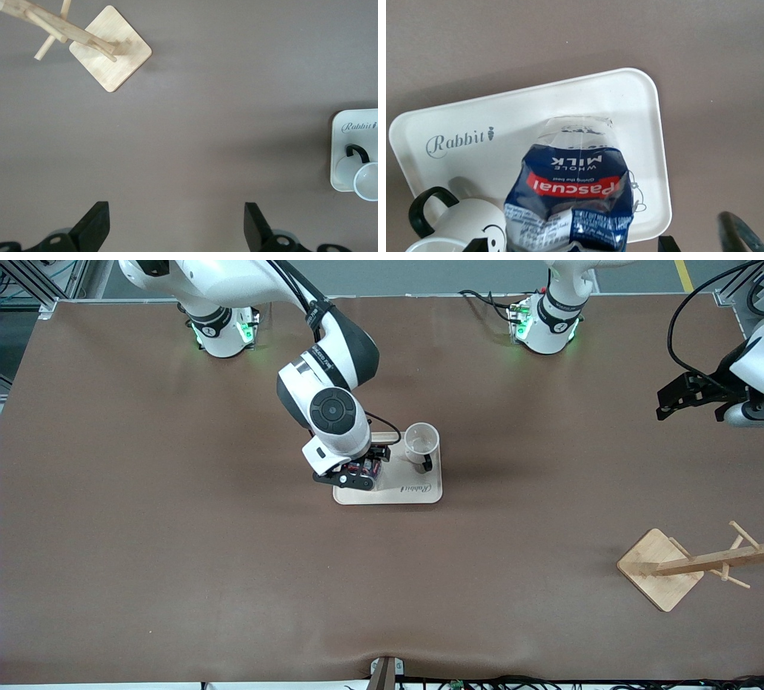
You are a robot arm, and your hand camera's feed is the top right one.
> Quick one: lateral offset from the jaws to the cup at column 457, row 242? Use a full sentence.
Centering the tool tip on the cup at column 457, row 242 calls for a sideways translation of 12.0 cm left.
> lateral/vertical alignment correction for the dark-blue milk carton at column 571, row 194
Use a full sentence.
Getting the TCP in line with the dark-blue milk carton at column 571, row 194 takes 0.1 cm left and 2.8 cm up.
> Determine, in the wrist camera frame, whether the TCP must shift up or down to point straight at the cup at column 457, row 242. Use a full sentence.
For the fingers to point right at the cup at column 457, row 242, the wrist-cam view says move down.
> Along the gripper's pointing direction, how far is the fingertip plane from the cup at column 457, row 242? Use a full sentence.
Ignoring sideways offset, the cup at column 457, row 242 is ahead of the fingertips along the gripper's pointing direction by 10.8 cm.
